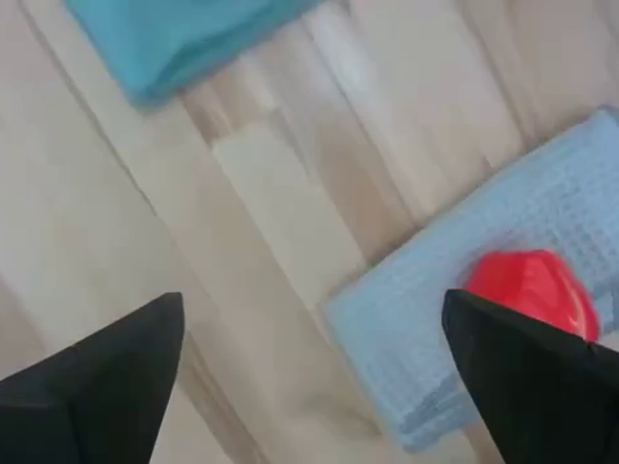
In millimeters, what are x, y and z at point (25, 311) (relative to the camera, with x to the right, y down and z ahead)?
(-163, 45, 224)

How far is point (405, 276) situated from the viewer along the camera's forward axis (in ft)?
0.76

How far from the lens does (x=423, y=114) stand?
24.0 cm

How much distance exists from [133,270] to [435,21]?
0.22 metres

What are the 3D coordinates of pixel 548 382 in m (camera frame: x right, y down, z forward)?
(0.041, 0.026, 0.075)

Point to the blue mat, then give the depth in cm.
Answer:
(177,38), 20.0 cm

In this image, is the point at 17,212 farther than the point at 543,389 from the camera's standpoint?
Yes

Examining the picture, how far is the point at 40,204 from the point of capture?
218 mm

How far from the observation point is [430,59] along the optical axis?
0.775 feet

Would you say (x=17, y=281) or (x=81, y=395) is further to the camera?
(x=17, y=281)

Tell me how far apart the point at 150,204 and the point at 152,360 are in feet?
0.52

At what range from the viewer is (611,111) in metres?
0.24

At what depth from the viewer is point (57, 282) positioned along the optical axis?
8.83 inches

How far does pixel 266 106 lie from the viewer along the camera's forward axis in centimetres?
22.8

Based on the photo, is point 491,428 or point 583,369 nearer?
point 583,369

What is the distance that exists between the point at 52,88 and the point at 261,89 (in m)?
0.11

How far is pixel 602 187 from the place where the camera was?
0.24 m

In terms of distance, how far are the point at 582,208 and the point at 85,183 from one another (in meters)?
0.27

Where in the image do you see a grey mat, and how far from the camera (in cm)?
[435, 277], 23.3 cm
